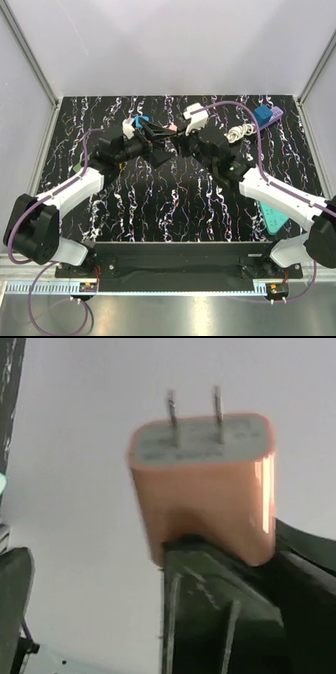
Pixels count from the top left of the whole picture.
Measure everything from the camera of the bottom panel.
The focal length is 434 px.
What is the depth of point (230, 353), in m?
0.709
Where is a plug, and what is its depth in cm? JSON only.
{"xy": [205, 492], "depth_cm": 12.3}
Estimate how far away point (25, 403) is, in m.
0.731
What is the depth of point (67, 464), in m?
0.776
